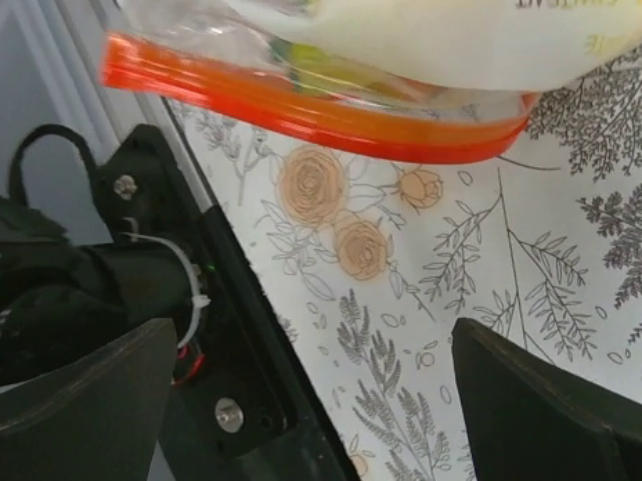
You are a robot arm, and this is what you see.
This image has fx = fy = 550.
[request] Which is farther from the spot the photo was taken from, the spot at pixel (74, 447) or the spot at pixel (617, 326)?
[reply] the spot at pixel (617, 326)
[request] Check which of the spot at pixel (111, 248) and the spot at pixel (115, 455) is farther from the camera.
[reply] the spot at pixel (111, 248)
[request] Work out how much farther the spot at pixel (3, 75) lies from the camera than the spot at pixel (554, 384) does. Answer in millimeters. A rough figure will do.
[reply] 332 mm
